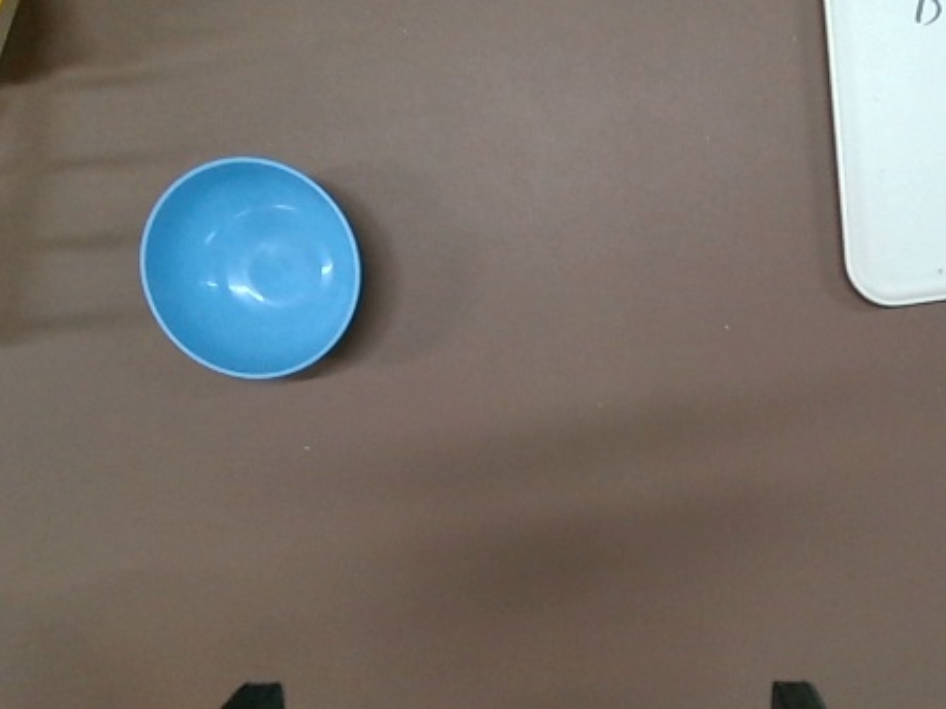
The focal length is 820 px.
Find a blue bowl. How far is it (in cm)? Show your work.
Location: (248, 259)
Opposite edges: (170, 187), (331, 348)
Apparent span = sqrt((331 - 170)^2 + (348 - 187)^2) = 228 px
True span ≈ 13.4 cm
Depth = focal length * true span / apparent span = 820 * 13.4 / 228 = 48.2 cm
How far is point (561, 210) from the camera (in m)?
0.545
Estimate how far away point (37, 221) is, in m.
0.544
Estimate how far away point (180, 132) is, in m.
0.536
